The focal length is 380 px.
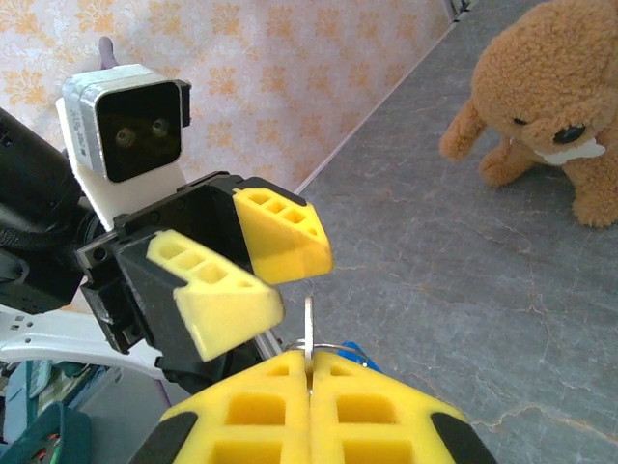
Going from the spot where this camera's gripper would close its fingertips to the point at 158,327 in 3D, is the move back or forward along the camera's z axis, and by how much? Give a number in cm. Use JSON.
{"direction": "forward", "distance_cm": 6.6}

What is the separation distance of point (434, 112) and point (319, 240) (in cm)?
53.1

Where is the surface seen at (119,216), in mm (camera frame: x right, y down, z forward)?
(-98, -6, 190)

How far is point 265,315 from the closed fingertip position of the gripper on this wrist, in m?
0.056

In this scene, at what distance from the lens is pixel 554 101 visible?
294mm

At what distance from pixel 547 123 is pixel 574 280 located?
17.1 cm

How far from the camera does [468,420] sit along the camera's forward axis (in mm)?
362

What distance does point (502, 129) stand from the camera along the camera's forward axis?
34.3cm

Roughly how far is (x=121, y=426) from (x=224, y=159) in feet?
1.640

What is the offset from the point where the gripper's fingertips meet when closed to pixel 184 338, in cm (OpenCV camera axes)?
(-5.1, 0.9, 5.6)

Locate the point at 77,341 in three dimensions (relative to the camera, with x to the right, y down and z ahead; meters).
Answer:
(-0.265, 0.127, 0.422)

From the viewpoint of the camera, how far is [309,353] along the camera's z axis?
0.085m

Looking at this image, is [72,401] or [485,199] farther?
[72,401]

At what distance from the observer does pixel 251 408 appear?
73 mm

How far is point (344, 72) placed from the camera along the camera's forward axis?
749 millimetres

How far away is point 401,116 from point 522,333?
427mm

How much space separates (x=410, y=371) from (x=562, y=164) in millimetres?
272

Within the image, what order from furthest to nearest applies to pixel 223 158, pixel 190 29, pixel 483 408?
pixel 223 158
pixel 190 29
pixel 483 408

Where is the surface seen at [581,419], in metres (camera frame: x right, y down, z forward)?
(0.227, 0.160, 0.316)

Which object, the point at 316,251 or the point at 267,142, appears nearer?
the point at 316,251

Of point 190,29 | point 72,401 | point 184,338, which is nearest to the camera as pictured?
point 184,338

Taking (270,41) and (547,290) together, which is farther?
(270,41)

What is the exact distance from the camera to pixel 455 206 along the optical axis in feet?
1.649

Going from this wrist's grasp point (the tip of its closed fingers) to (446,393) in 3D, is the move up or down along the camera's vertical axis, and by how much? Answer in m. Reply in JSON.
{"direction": "down", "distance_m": 0.134}

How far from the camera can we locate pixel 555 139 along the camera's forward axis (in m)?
0.304

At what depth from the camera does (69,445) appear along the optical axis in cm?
61.6

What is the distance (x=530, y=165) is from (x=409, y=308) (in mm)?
221
